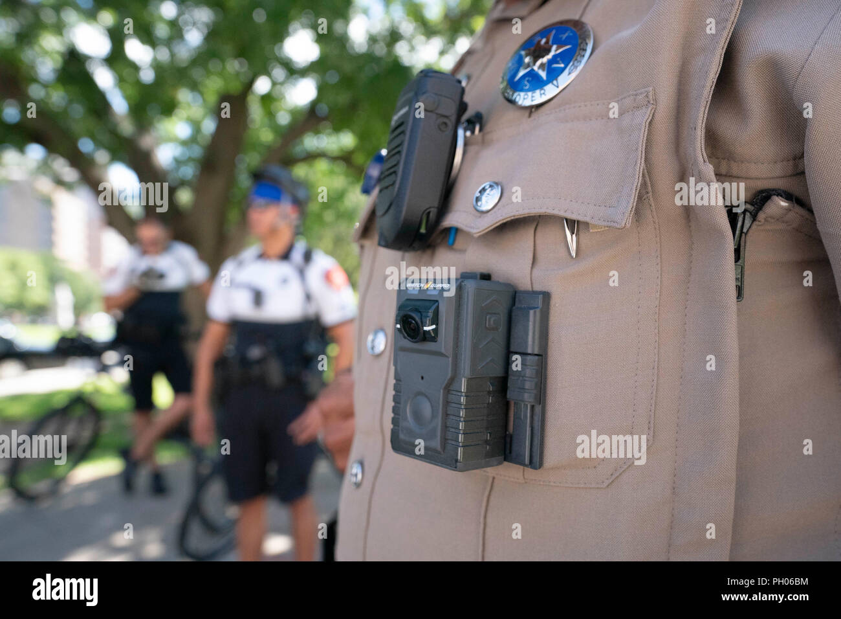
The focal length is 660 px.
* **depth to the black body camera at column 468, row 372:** 26.6 centimetres.
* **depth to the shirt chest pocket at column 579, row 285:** 27.0 centimetres.
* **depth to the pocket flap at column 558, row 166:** 27.8 centimetres.
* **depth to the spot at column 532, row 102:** 30.2 centimetres.
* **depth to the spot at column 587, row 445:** 26.6 centimetres.
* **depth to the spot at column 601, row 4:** 30.2 centimetres.
